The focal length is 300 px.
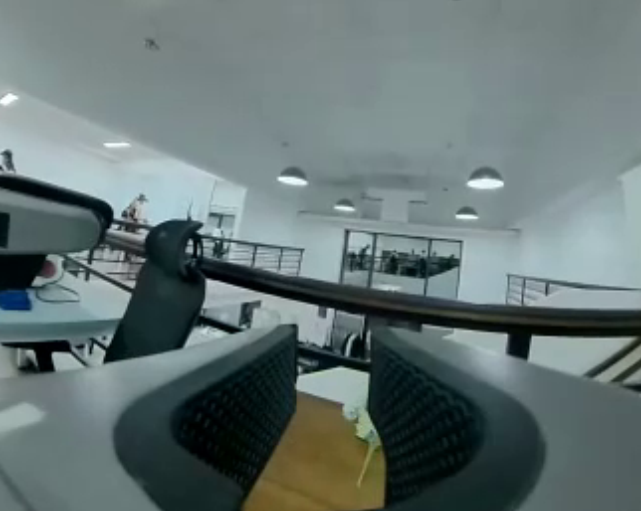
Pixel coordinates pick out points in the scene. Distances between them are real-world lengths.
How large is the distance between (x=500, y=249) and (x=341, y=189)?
3621 millimetres

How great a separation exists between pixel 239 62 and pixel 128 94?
6.497 feet

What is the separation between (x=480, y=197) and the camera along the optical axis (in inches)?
217.45

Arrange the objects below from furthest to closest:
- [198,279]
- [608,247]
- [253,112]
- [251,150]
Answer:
[251,150] > [253,112] > [608,247] > [198,279]

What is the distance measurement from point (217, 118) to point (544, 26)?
461.5 cm

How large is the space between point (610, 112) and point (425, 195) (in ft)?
13.58

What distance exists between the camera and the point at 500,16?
1983mm

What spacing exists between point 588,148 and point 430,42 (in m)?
2.21

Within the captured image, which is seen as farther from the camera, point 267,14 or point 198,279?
point 267,14

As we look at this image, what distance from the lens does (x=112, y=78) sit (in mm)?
3305

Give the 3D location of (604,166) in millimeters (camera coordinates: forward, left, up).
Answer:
(2347, -3040, 787)

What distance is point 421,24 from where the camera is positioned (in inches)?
90.96

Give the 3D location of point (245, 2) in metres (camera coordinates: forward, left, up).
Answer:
(2.291, 0.807, 2.469)

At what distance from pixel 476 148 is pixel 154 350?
4.87m

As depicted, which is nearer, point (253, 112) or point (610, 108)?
point (610, 108)

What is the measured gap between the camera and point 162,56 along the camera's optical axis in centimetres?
300.5

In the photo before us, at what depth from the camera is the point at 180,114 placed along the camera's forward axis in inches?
168.83

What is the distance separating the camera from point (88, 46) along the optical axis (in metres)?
2.68

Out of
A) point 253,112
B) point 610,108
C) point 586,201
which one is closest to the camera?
point 610,108

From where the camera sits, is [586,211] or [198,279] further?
[586,211]

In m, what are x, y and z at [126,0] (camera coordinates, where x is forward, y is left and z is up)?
(2.155, 2.164, 2.545)

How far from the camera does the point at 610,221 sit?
2.70 m

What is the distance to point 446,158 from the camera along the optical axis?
4617 millimetres
